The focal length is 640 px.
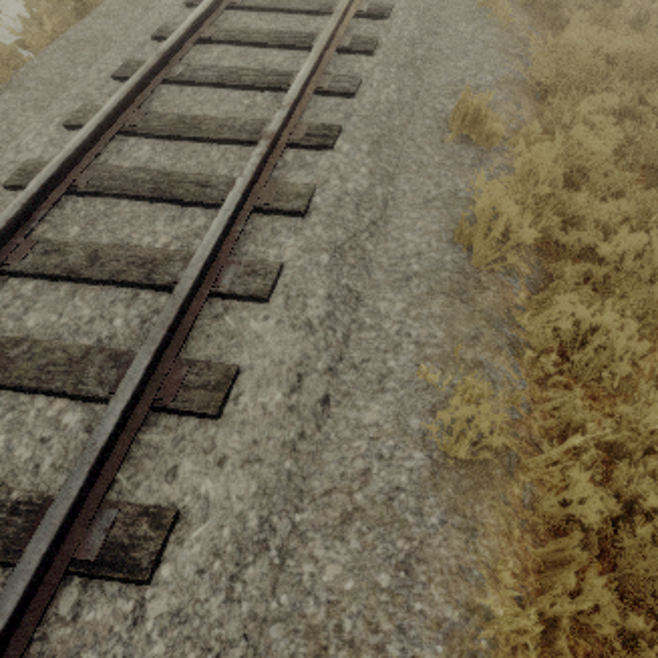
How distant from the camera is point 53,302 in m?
4.64

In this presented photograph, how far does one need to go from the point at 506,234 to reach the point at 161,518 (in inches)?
136

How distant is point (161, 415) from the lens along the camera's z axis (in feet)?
12.6

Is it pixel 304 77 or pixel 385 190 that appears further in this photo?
pixel 304 77

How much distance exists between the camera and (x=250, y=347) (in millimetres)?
4184

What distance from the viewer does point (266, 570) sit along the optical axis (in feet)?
10.6

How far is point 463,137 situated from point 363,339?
9.19ft

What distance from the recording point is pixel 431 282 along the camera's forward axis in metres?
4.72

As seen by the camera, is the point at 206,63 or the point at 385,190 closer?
the point at 385,190

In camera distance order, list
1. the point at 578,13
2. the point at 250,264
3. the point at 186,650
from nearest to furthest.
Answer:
the point at 186,650
the point at 250,264
the point at 578,13

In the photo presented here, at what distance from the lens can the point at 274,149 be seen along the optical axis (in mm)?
5718

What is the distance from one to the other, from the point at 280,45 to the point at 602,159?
3693 millimetres

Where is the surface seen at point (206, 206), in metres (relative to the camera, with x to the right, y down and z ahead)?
(-0.93, -0.94, 5.30)

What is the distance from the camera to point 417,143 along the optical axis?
6.12 m

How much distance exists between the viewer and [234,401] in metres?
3.88

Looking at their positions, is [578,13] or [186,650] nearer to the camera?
[186,650]

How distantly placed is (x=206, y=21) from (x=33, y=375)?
531 centimetres

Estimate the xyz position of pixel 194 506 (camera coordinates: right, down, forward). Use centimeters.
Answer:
(-68, 93, 340)

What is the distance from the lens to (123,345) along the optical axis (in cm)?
429

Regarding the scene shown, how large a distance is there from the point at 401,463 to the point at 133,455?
1.49 m

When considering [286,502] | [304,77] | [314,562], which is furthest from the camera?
[304,77]

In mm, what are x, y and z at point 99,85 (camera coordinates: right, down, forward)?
(-2247, -2410, 6972)

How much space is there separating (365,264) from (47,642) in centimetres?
311
